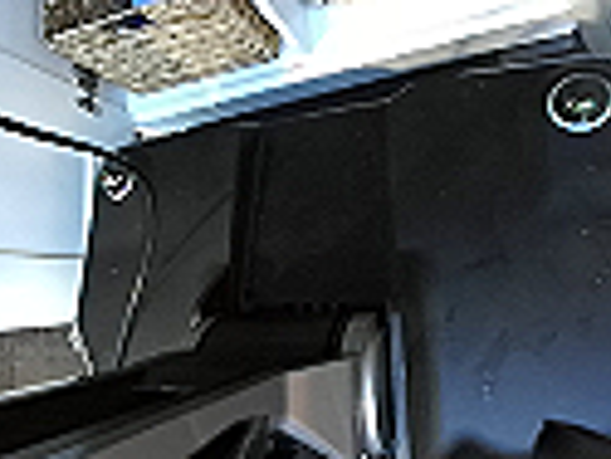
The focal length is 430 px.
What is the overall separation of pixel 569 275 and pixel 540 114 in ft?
0.50

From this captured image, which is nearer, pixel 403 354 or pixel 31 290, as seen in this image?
pixel 403 354

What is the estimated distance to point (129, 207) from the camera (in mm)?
571

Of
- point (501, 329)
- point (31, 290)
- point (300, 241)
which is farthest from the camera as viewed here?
point (31, 290)

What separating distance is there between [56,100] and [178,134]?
285 millimetres

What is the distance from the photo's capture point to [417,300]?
0.39 meters

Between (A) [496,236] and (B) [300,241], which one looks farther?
(B) [300,241]

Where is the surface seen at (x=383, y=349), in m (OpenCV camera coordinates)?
(0.065, 0.100, 0.350)

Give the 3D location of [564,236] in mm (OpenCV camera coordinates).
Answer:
(227, 6, 358)

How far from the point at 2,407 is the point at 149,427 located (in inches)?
3.87

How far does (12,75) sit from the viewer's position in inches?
25.73

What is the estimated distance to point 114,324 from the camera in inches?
21.09

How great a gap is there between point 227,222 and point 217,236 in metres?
0.02

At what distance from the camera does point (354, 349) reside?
32.8 cm

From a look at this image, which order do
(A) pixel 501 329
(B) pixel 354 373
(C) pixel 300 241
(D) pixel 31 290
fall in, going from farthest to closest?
(D) pixel 31 290, (C) pixel 300 241, (A) pixel 501 329, (B) pixel 354 373

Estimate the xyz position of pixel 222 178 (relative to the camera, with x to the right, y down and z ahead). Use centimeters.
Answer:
(-10.0, -6.2, 52.5)

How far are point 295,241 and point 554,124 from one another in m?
0.29

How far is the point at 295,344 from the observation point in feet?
1.14

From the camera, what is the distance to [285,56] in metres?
0.66

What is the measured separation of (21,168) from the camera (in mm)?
654

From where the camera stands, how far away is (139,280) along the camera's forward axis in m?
0.53

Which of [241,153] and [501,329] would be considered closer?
[501,329]

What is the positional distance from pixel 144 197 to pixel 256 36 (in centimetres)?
27.7
